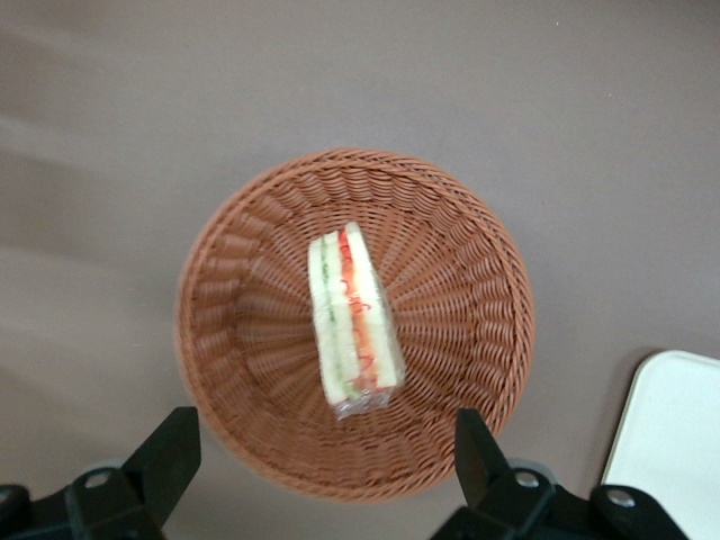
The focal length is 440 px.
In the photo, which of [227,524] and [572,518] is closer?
[572,518]

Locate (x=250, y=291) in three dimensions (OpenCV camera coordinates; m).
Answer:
(-0.102, 0.014, 0.394)

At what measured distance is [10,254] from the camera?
408mm

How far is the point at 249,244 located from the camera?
37.9 centimetres

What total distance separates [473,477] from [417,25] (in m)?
0.384

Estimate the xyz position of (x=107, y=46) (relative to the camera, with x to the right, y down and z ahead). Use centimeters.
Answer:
(-23.0, -20.7, 39.1)

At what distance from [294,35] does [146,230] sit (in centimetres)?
22.2

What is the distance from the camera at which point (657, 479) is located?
0.418 meters

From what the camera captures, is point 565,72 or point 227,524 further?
point 227,524

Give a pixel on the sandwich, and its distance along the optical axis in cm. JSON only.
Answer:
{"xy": [353, 325], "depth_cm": 30.2}

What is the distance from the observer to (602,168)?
39.5 centimetres

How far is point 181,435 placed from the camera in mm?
134

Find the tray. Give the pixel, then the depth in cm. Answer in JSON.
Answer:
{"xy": [674, 438], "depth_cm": 41.4}

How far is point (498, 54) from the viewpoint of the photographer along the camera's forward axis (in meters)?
0.387

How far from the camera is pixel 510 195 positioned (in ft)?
1.304

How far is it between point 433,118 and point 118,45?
0.956 feet

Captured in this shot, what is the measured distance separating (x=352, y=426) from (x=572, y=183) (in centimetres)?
30.0

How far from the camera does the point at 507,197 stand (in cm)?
39.8

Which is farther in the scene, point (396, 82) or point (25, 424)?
point (25, 424)

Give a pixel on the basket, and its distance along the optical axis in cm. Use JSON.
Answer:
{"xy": [249, 338], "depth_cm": 39.7}
